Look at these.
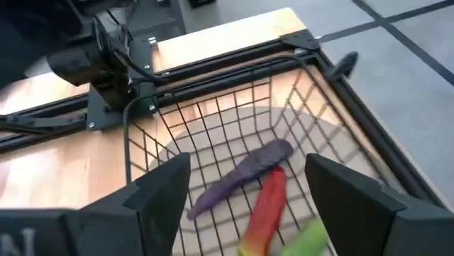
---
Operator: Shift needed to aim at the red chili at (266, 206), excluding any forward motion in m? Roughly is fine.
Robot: Right: 0.04 meters and down: 0.13 meters
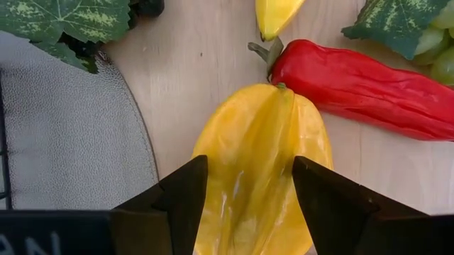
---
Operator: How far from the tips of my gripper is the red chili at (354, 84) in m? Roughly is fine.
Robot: About 0.08 meters
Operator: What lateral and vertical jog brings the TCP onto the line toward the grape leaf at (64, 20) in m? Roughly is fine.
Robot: Left: 0.09 meters and up: 0.07 meters
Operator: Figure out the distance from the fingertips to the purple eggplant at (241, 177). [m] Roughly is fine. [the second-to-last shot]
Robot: About 0.20 meters
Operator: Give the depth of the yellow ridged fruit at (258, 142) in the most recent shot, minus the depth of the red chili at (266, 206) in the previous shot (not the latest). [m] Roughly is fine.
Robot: -0.17 meters
